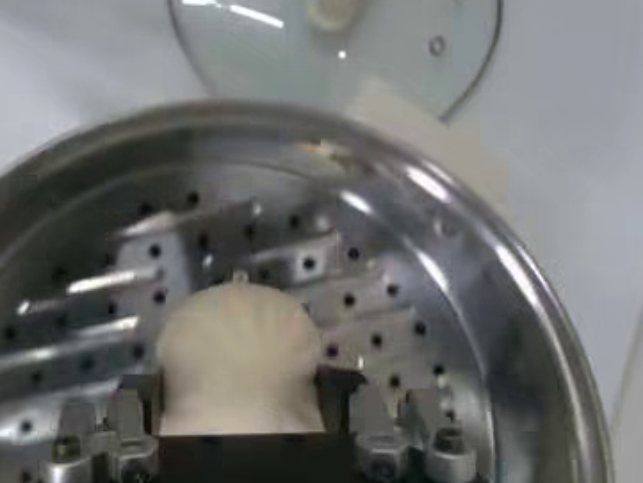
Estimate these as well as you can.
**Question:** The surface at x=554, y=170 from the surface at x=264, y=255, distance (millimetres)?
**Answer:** 328 millimetres

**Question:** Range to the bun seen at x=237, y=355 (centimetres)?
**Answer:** 22.8 centimetres

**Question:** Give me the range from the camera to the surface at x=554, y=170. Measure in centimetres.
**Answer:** 53.0 centimetres

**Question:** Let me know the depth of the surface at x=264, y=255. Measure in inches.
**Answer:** 11.8 inches

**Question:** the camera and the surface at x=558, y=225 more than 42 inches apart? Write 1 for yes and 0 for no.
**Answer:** 0

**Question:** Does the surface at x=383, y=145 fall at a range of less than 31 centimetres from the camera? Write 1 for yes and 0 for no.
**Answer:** 1

